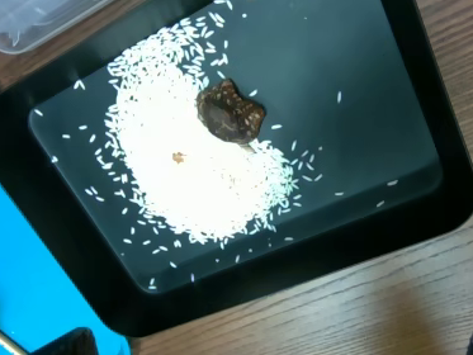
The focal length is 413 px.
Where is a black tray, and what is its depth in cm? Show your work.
Position in the image: (443, 197)
Edge pixels: (19, 207), (436, 63)
Size in pixels = √((436 − 19)² + (207 − 63)²) = 441 px
Actual size ≈ 27.3 cm
Depth = focal length × actual size / size in pixels = 413 × 27.3 / 441 = 25.6 cm
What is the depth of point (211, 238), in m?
0.307
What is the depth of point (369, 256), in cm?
25.9
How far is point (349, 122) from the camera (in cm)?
26.3
